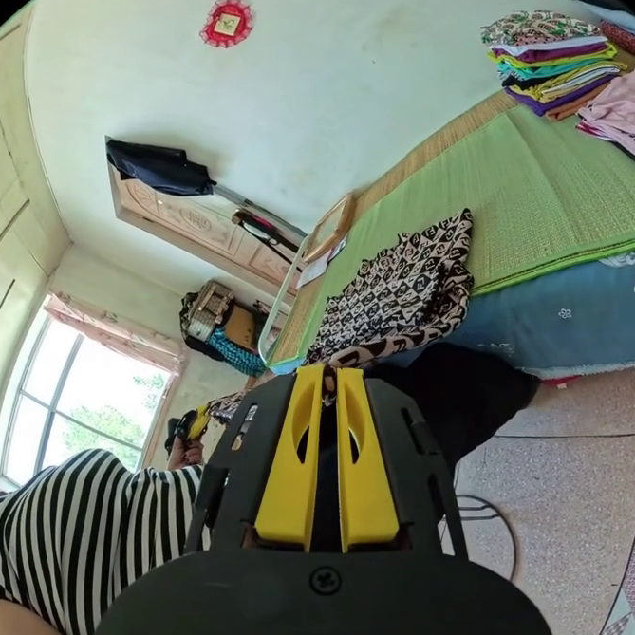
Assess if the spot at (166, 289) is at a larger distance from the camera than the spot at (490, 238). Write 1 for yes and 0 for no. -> 1
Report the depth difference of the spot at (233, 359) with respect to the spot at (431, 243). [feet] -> 8.7
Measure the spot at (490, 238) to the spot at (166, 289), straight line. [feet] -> 13.1
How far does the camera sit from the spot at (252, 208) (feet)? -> 6.8
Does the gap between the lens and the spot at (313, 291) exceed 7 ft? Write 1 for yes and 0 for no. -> 0
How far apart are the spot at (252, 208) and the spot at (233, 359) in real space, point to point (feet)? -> 6.7
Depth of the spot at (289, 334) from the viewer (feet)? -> 5.1
